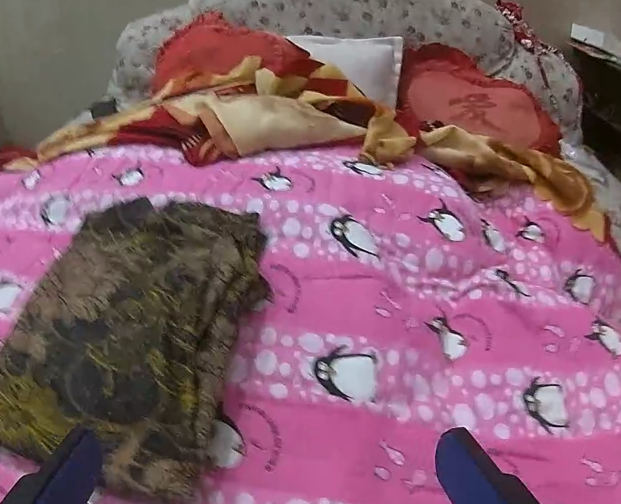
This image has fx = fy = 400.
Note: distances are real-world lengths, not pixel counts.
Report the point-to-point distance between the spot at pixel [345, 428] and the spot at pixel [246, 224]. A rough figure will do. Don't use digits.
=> Two hundred ten millimetres.
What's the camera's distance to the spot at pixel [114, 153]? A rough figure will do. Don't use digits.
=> Four hundred ninety-eight millimetres.
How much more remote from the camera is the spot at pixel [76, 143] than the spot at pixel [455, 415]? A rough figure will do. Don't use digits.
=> Two hundred thirty-seven millimetres.
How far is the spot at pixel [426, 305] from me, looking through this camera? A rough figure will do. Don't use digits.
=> Three hundred sixty-one millimetres.
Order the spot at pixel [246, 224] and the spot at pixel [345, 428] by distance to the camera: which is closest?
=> The spot at pixel [345, 428].
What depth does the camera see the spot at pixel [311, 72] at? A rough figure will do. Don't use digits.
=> Six hundred thirty-five millimetres.
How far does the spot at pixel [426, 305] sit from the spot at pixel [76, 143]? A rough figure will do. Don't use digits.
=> Five hundred thirty-seven millimetres.
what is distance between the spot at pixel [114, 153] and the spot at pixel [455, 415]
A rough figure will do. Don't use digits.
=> Five hundred twenty millimetres.
